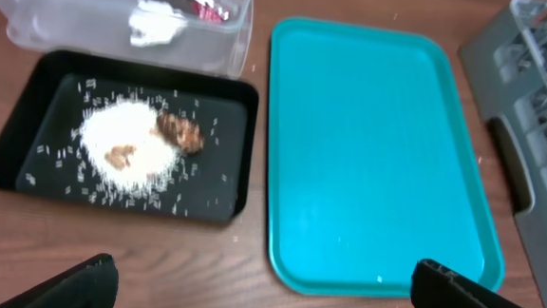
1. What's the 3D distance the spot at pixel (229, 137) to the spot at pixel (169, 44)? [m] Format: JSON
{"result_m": 0.142}
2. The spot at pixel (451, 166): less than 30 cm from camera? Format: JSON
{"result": false}
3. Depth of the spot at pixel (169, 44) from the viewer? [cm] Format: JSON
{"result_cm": 39.6}
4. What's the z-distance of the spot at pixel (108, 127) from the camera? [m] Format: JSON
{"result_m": 0.378}
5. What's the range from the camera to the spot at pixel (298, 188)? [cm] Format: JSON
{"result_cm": 39.6}
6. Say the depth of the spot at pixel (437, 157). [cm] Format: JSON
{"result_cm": 45.9}
